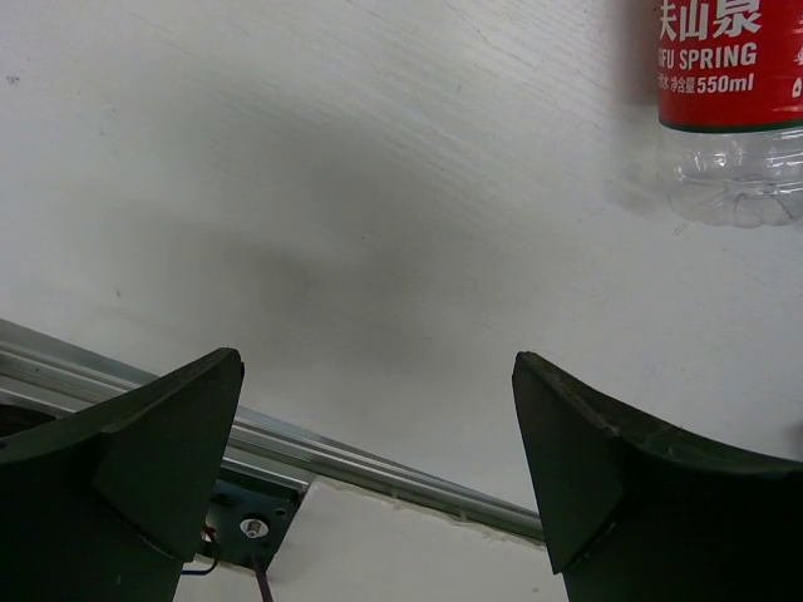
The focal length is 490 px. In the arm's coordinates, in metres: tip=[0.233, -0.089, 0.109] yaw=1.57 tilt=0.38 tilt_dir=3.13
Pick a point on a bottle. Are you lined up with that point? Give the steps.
Bottle: pixel (729, 53)
Where the gripper would land: (381, 240)
Error right in the image ≈ 0.107 m
Error up in the image ≈ 0.082 m
Image right, in the arm's axes = (cos(yaw), sin(yaw)) = (cos(1.57), sin(1.57)) = (0.001, 1.000)
Image up, in the arm's axes = (-sin(yaw), cos(yaw)) = (-1.000, 0.001)
Move = error right · image right + error up · image up = 0.107 · (0.001, 1.000) + 0.082 · (-1.000, 0.001) = (-0.082, 0.107) m
Goal = tip + move = (0.233, -0.089) + (-0.082, 0.107) = (0.151, 0.018) m
Length of the move = √((-0.082)² + 0.107²) = 0.135 m
Lined up (within 0.02 m)? 0.135 ≥ 0.02, so no
